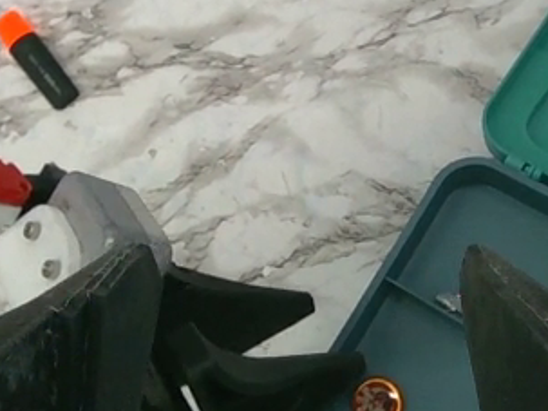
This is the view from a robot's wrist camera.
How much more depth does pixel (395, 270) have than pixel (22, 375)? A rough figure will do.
approx. 26 cm
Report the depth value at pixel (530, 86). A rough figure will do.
approx. 39 cm
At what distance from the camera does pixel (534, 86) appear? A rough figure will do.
approx. 39 cm
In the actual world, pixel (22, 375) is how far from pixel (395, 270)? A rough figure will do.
approx. 28 cm
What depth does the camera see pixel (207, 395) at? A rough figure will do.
approx. 25 cm
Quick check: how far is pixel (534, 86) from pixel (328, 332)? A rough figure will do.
approx. 21 cm
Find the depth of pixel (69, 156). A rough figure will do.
approx. 57 cm
